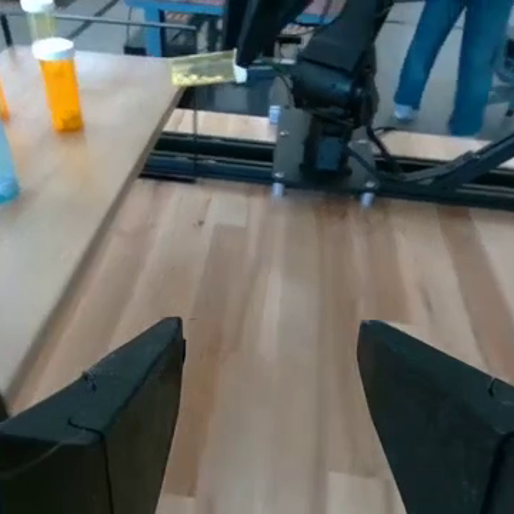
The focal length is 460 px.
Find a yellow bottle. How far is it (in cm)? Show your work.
Location: (54, 50)
Edge pixels: (51, 39), (69, 130)
Size in pixels = sqrt((69 - 51)^2 + (130 - 39)^2) = 93 px
Real size: about 6.2 cm
Distance from the camera = focal length * real size / size in pixels = 460 * 6.2 / 93 = 30.7 cm
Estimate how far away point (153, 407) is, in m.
0.078
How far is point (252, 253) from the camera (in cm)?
47.7
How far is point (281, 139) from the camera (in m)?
0.606
